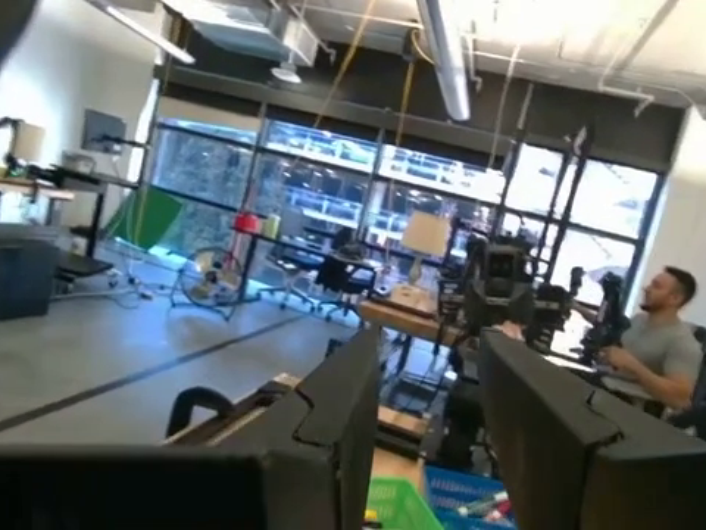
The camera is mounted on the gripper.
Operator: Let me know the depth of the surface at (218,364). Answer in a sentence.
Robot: Relative to the camera, the surface at (218,364) sits at a depth of 3.23 m.
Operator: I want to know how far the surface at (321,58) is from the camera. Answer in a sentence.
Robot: Looking through the camera, the surface at (321,58) is about 5.02 m away.
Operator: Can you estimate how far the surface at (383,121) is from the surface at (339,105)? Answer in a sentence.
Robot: In the real scene, the surface at (339,105) and the surface at (383,121) are separated by 0.50 m, point to point.
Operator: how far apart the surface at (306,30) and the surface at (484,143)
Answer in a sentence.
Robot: The 3D distance between the surface at (306,30) and the surface at (484,143) comes to 2.10 m.
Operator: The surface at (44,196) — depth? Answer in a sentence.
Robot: The camera is separated from the surface at (44,196) by 3.51 m.
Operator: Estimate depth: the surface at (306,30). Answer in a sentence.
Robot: In camera coordinates, the surface at (306,30) has a depth of 4.80 m.
